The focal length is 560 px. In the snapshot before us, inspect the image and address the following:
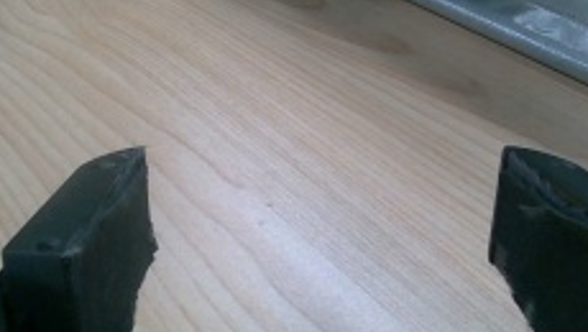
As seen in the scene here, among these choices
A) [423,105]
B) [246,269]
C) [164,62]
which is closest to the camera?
[246,269]

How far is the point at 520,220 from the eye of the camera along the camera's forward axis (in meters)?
0.093

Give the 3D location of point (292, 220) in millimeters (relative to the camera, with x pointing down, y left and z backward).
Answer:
(19, 1, -196)

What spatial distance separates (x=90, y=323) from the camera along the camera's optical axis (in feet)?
0.237

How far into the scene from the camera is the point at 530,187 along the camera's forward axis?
90mm

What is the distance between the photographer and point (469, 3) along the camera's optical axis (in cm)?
23.9

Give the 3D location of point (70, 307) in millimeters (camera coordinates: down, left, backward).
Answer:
(18, 28, -68)

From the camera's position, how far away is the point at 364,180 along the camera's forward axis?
203 mm

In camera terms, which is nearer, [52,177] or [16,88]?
[52,177]

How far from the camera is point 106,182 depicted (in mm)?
87

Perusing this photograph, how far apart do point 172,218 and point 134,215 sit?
0.112 m

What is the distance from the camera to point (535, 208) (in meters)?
0.088

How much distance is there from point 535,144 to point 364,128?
0.062m

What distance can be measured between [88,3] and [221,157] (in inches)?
5.15

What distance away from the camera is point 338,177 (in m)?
0.204

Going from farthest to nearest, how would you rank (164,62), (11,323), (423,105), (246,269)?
(164,62), (423,105), (246,269), (11,323)

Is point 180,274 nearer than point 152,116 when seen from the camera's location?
Yes

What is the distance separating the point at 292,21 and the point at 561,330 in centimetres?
19.9

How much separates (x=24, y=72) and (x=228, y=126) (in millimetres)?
110

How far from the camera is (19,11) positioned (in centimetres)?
28.6

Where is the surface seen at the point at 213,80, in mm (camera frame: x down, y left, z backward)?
(-37, 35, -240)

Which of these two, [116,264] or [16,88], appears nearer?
[116,264]

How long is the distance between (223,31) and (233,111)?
50 mm
